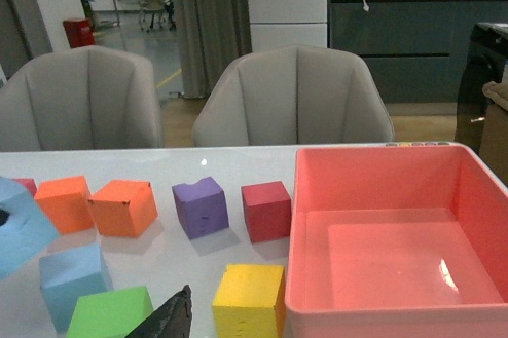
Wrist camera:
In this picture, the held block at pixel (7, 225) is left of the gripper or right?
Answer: Left
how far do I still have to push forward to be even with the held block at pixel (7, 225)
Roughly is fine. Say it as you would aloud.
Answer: Twenty-two centimetres
